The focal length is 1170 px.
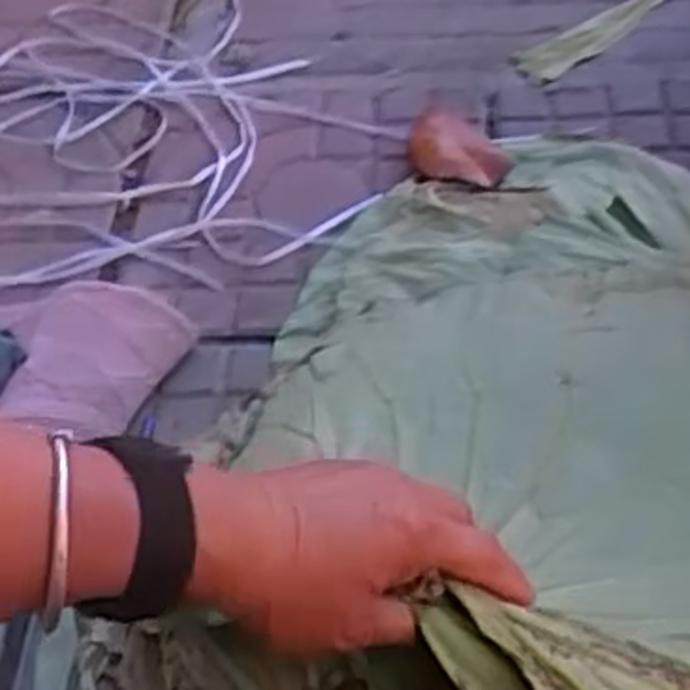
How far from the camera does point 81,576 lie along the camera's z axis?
0.408m

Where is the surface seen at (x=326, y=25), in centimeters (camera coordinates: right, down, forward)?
(-2.0, -33.5, 121.3)

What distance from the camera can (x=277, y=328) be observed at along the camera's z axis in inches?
36.85

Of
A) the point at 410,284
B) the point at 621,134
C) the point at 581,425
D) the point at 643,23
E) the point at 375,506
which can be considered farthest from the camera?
the point at 643,23

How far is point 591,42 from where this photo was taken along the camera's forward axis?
43.80 inches

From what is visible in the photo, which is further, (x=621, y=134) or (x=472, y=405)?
(x=621, y=134)

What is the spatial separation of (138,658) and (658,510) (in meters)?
0.343

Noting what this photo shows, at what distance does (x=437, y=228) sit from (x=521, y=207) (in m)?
0.069

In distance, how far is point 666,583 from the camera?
0.563 meters

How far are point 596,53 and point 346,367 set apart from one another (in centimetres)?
51.7

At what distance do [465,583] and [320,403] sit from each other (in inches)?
10.79

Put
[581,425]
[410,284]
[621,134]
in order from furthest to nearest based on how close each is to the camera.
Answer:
[621,134], [410,284], [581,425]

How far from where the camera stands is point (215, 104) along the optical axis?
3.721 feet

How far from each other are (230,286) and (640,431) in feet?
1.465

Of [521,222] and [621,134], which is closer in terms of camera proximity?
[521,222]

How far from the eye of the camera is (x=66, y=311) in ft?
2.860

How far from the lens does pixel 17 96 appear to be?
116.4 centimetres

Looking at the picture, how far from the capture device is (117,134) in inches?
43.89

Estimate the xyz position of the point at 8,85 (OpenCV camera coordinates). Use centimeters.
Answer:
(-33.7, -26.0, 117.1)

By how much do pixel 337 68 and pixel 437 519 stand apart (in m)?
0.774

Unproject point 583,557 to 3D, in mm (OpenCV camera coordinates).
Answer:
(117, 104, 577)

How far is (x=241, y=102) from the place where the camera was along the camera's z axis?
1.127 metres

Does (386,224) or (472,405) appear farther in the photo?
(386,224)
